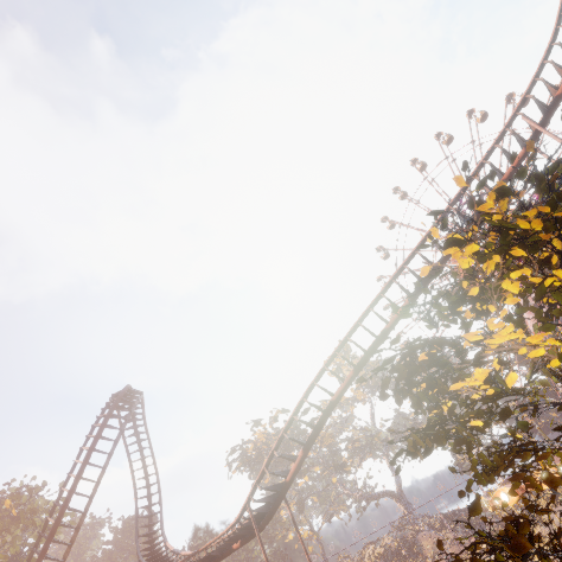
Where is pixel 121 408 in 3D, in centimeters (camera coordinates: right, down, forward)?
(-1208, 969, 2883)

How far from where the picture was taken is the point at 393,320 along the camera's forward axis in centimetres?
1866

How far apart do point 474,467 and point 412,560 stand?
5676 centimetres

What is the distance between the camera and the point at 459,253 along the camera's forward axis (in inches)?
184

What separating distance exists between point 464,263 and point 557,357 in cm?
160

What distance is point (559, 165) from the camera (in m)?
4.78

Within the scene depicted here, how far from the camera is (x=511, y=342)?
424cm

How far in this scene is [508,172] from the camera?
18051 mm

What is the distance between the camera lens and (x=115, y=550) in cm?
7019

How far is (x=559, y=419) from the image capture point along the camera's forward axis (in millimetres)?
60752

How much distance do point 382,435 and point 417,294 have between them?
183ft

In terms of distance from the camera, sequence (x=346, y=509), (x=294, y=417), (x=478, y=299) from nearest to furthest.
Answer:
(x=478, y=299) < (x=294, y=417) < (x=346, y=509)

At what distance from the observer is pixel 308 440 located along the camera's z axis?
18269 mm

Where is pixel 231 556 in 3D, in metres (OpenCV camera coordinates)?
(-9.95, 56.22, 76.86)

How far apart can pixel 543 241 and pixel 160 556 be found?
35.4 m

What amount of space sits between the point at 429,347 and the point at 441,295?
75cm

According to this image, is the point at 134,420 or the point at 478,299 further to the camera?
the point at 134,420

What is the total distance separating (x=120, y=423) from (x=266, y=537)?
2195 inches

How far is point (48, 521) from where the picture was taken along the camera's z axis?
24548mm

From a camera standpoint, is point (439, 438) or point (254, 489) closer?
point (439, 438)

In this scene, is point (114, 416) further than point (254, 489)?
Yes

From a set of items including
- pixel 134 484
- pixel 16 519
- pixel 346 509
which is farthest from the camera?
pixel 346 509

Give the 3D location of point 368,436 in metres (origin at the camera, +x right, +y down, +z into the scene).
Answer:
(14.07, 25.11, 60.61)
